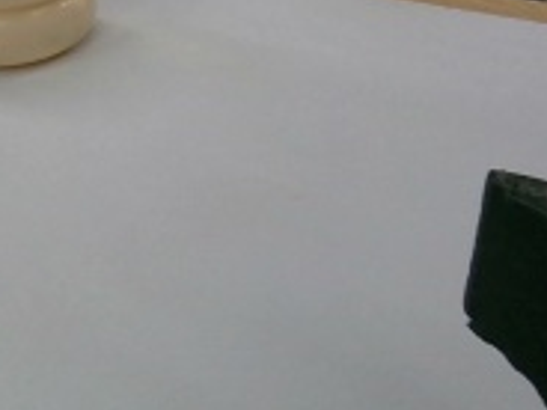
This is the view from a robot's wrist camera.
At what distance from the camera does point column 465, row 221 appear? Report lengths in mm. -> 255mm
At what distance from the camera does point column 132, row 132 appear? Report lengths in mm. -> 282mm
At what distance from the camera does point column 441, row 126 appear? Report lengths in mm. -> 305mm
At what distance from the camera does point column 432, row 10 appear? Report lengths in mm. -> 413mm
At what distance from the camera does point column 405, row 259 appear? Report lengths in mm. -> 235mm
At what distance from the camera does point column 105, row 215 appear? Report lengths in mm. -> 237mm
